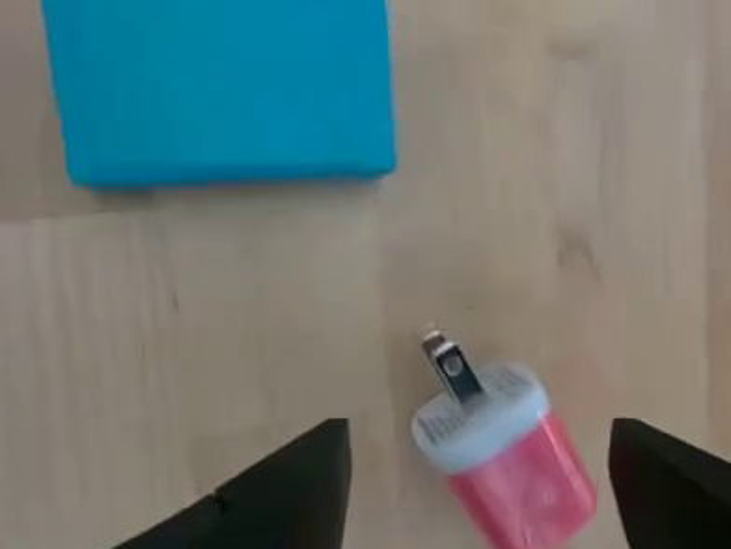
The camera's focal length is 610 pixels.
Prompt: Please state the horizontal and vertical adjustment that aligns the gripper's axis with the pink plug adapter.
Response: 7 mm right and 13 mm down

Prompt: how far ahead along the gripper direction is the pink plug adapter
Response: roughly 15 mm

